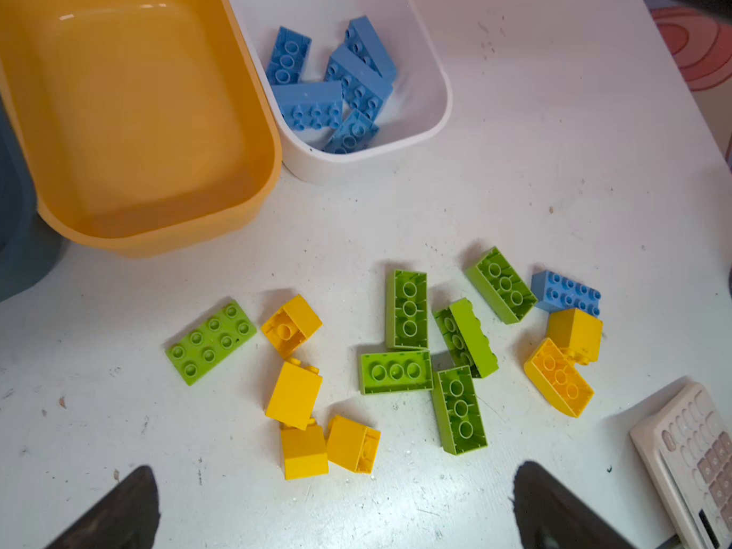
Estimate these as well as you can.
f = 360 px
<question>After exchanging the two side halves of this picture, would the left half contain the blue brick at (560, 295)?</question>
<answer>yes</answer>
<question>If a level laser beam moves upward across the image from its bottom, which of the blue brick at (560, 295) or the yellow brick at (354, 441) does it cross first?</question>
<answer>the yellow brick</answer>
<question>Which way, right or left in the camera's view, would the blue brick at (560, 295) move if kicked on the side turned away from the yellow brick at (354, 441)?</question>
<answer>left</answer>
